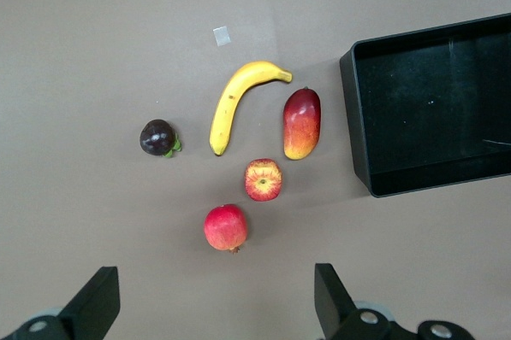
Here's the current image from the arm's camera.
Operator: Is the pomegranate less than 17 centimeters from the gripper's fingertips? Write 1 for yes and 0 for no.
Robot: 0
